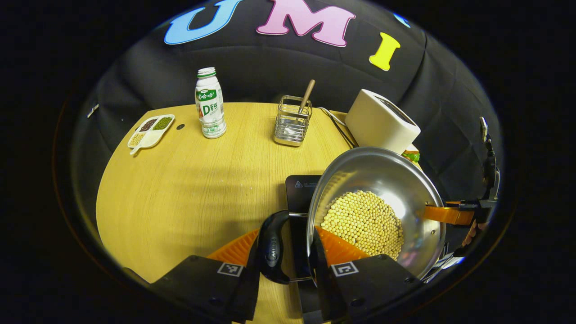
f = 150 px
[request] Seen from the camera, which is farther off, the toaster at <380, 121> or the spot at pixel <195, 249>?
[reply] toaster at <380, 121>
[request] Need depth of the bottle at <209, 109> from the camera. Measure in centimetres. Just the number.
[reply] 26.4
[request] Does the spot at pixel <270, 92> sit beyond the 100 cm mark from the camera?
[reply] No
[request] How far back from the lens is the black induction cooktop at <300, 191>, in centimetres? Just the number.
[reply] 21.4
[request] Figure out whether the steel pot at <375, 179> or the spot at pixel <227, 170> is nearer the camera.
[reply] steel pot at <375, 179>
